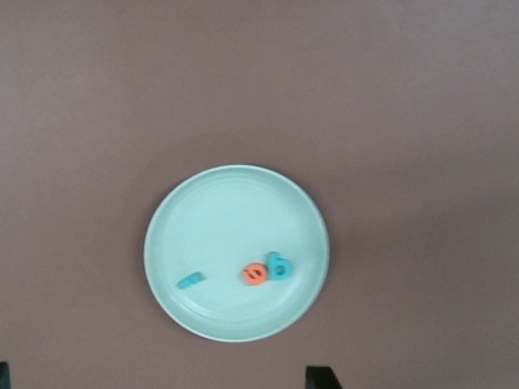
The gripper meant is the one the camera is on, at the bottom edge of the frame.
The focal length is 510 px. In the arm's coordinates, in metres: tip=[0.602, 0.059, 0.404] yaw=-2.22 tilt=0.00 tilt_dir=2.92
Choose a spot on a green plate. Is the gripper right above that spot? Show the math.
Green plate: at (220, 218)
Spot straight below the gripper: (182, 205)
Gap right in the image ~ 0.042 m
Gap up in the image ~ -0.016 m
Image right, in the arm's axes = (cos(yaw), sin(yaw)) = (cos(-2.22), sin(-2.22)) = (-0.605, -0.797)
Image up, in the arm's axes = (-sin(yaw), cos(yaw)) = (0.797, -0.605)
Move = gap right * image right + gap up * image up = 0.042 * (-0.605, -0.797) + (-0.016) * (0.797, -0.605) = (-0.038, -0.024) m
New position = tip + move = (0.602, 0.059) + (-0.038, -0.024) = (0.564, 0.035) m
Distance to move = sqrt((-0.038)**2 + (-0.024)**2) = 0.045 m
Lined up (within 0.02 m)? 0.045 >= 0.02, so no
